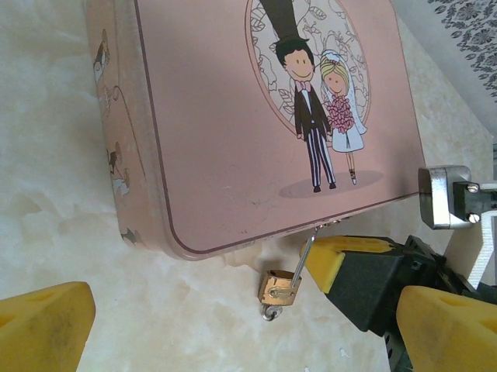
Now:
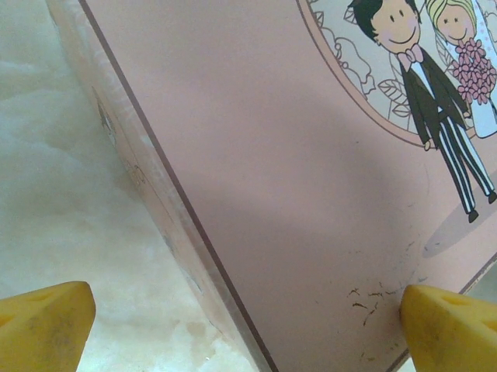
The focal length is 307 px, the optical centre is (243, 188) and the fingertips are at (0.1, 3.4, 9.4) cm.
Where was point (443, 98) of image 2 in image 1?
[317, 117]
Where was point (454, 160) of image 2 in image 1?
[314, 153]
